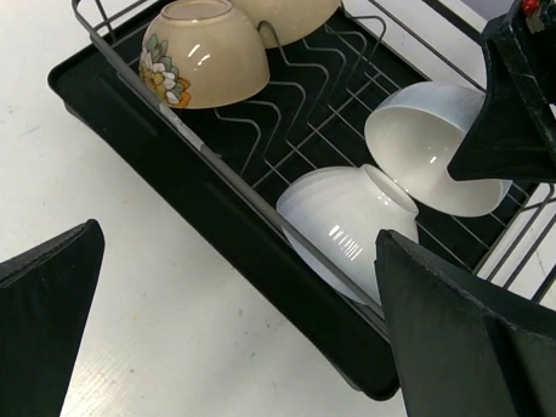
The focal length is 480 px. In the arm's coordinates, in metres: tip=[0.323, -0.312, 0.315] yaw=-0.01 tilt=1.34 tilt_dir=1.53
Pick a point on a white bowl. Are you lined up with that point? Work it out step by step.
White bowl: pixel (417, 131)
Going straight down, the gripper lands at: (197, 348)
Gap right in the image ≈ 0.149 m
Gap up in the image ≈ 0.143 m
Image right, in the arm's axes = (cos(yaw), sin(yaw)) = (cos(-0.01), sin(-0.01)) = (1.000, -0.010)
Image up, in the arm's axes = (-sin(yaw), cos(yaw)) = (0.010, 1.000)
Move = gap right * image right + gap up * image up = 0.149 * (1.000, -0.010) + 0.143 * (0.010, 1.000) = (0.150, 0.142) m
New position = tip + move = (0.323, -0.312) + (0.150, 0.142) = (0.473, -0.170) m
Length of the move = sqrt(0.150^2 + 0.142^2) = 0.207 m
Lined up (within 0.02 m)? 0.207 >= 0.02, so no
